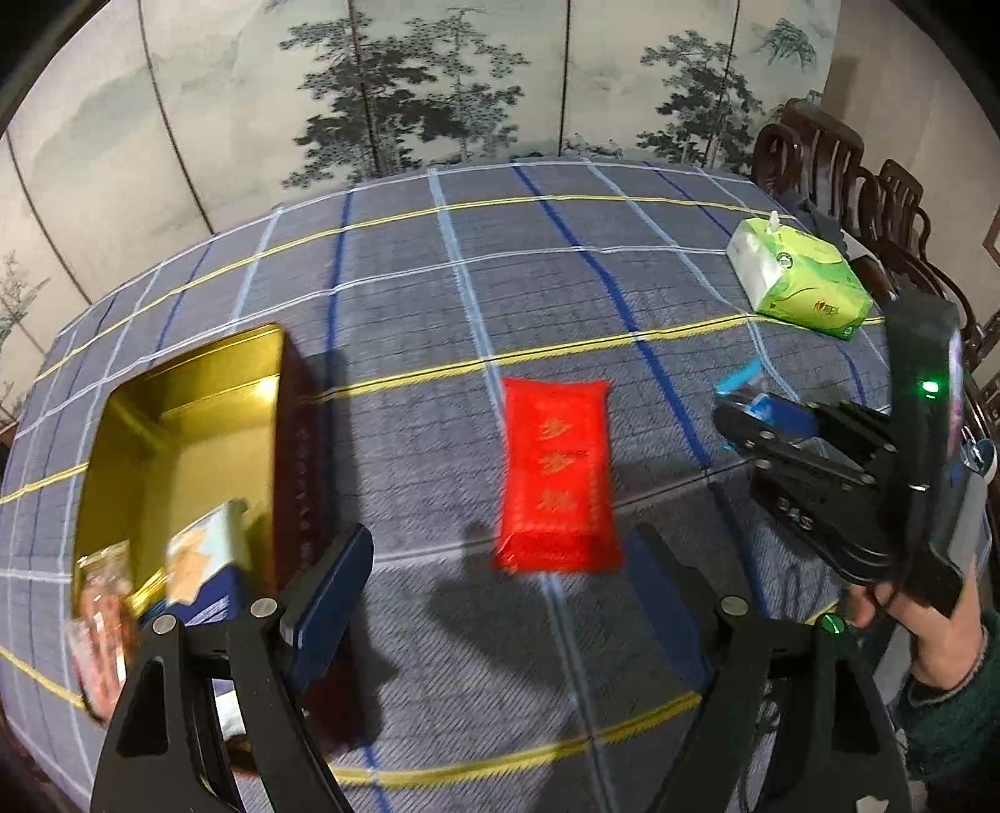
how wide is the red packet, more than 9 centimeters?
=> No.
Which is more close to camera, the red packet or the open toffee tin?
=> red packet
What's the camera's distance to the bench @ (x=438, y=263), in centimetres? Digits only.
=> 29.3
